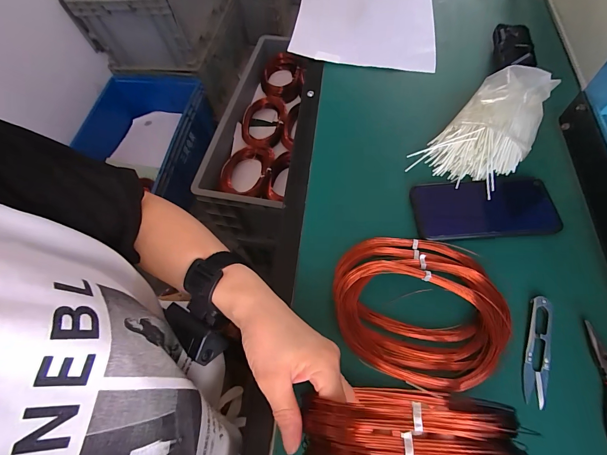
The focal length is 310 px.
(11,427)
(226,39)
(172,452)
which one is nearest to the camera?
(11,427)

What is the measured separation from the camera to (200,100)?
1295 mm

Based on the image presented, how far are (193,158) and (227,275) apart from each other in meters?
1.11

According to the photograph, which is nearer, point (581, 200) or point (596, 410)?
point (596, 410)

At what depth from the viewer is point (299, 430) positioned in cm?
22.6

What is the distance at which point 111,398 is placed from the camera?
0.20 metres

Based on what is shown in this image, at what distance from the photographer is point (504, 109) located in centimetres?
39.4

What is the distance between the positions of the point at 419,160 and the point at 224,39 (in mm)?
1482

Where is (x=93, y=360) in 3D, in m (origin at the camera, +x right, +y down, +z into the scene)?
(-0.126, 0.080, 0.191)

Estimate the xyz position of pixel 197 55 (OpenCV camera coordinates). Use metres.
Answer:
(-0.434, -0.703, 1.257)

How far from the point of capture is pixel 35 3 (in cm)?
111.5

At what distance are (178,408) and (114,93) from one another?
61.56 inches

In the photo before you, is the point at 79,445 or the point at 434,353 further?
the point at 434,353

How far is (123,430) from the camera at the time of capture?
7.82 inches

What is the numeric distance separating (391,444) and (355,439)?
0.073ft

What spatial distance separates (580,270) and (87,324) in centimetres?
45.8

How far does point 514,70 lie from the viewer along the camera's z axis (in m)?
0.43

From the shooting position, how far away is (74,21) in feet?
3.82

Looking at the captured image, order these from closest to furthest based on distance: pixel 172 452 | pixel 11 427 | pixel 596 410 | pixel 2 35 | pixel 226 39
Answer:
pixel 11 427 → pixel 172 452 → pixel 596 410 → pixel 2 35 → pixel 226 39

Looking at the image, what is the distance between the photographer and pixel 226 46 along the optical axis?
1538mm

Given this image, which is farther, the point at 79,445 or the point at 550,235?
the point at 550,235

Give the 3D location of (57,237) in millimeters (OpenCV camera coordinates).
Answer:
(-170, 6, 218)

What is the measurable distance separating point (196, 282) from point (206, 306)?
25 mm
